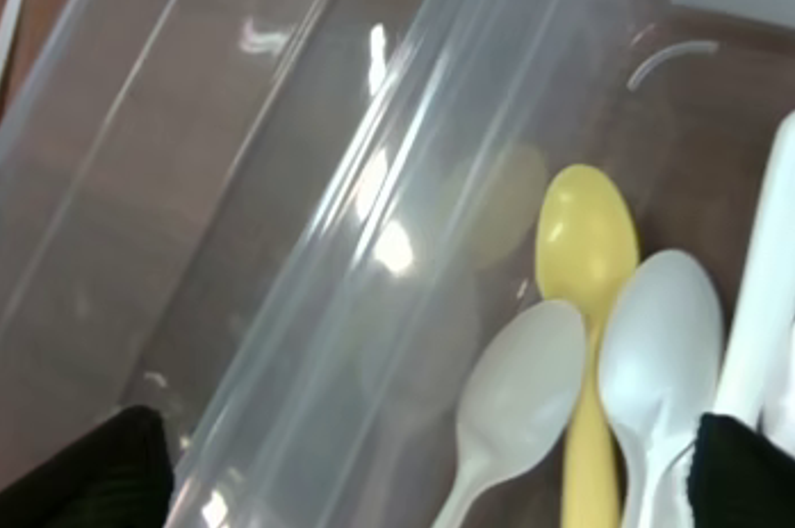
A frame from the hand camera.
How far forward until the jaws are level with the yellow handle at [588, 474]? Tell me briefly.
The yellow handle at [588, 474]: 0.094 metres.
The white utensil at [522, 383] sits on which side of the fingers, left or right? Answer in a sentence.
I'd say right.
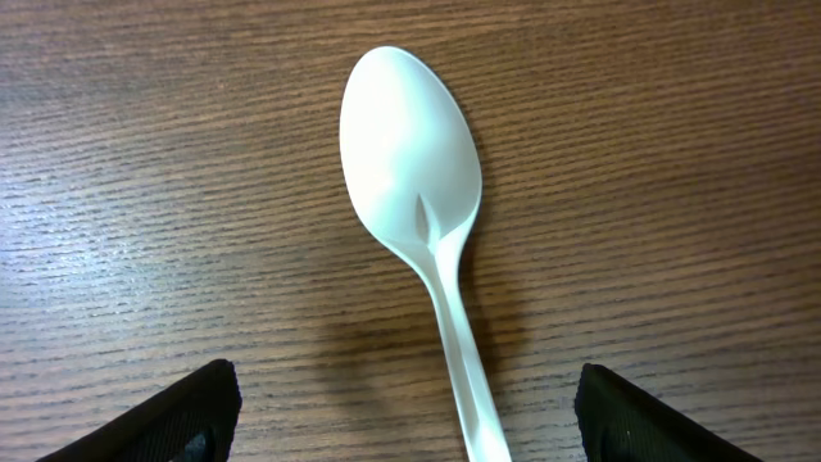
How far forward until the jaws are level with the white utensil? Tell me briefly.
The white utensil: 0.042 metres.
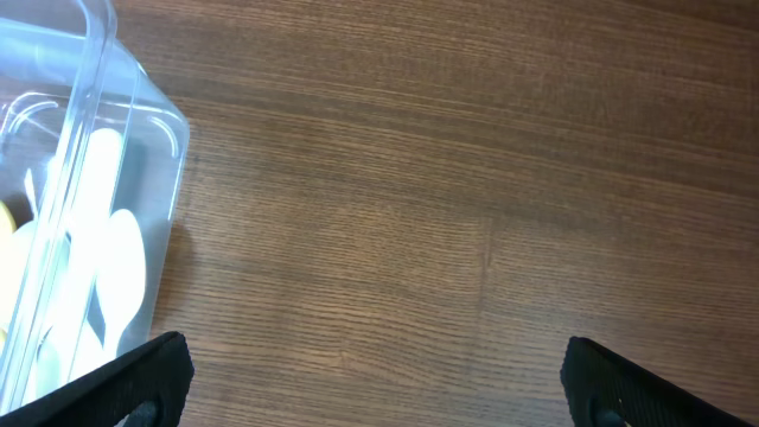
How far forward until the jaws are level with the white utensil at [122, 261]? Tell me briefly.
The white utensil at [122, 261]: 0.097 metres.
